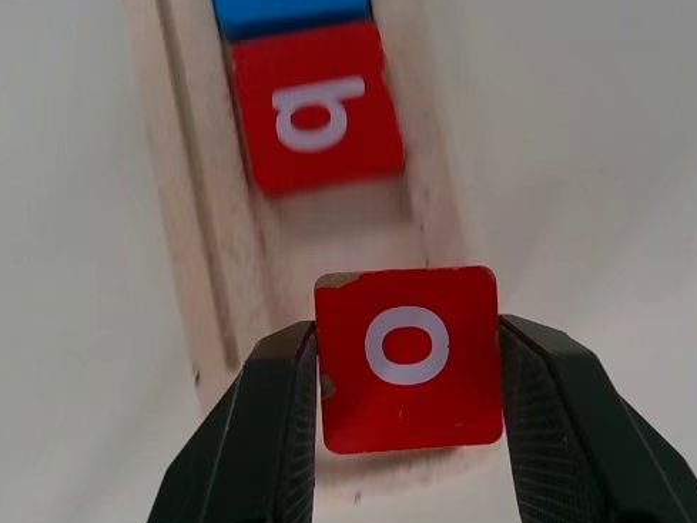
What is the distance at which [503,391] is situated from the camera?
0.307 ft

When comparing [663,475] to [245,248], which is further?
[245,248]

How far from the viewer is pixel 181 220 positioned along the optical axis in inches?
4.33

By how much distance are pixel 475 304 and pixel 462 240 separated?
0.89 inches

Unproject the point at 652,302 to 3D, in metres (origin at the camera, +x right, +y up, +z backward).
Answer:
(0.068, -0.009, -0.121)

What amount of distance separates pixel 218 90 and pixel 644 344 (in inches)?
4.14

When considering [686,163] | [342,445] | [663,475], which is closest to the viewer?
[663,475]

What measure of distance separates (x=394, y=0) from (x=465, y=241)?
0.052 meters

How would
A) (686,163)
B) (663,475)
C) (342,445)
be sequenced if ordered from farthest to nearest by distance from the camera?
1. (686,163)
2. (342,445)
3. (663,475)

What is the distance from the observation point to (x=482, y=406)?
0.095m

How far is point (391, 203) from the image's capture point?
118mm

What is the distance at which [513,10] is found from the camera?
130mm

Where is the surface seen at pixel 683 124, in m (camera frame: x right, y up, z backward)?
(0.077, 0.032, -0.126)

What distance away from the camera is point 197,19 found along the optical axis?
0.116 metres

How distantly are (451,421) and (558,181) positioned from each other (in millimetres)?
62

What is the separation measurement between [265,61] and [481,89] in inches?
1.93

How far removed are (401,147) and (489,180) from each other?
2.7 cm

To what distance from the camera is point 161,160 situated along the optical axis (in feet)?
0.367

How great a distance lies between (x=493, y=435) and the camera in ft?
0.310

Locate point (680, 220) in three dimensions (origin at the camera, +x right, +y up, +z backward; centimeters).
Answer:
(7.5, 0.9, -12.3)

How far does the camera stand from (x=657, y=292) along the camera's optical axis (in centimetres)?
12.2

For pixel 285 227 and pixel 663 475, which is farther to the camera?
pixel 285 227

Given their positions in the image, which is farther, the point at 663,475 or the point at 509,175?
the point at 509,175
